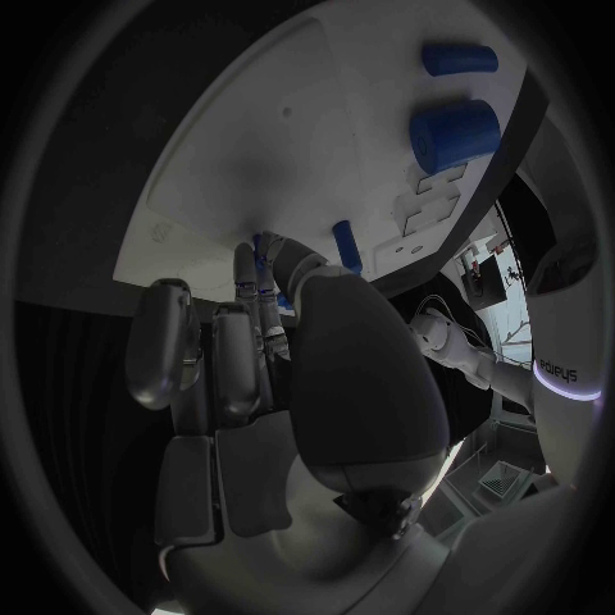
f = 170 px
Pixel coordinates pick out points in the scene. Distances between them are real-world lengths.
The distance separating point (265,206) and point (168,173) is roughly 2.3 inches.
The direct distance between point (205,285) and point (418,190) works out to 8.9 inches.
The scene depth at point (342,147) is 3.1 inches.
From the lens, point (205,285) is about 6.9 inches away.
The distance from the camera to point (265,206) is 3.9 inches.
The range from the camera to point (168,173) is 2.2 inches.
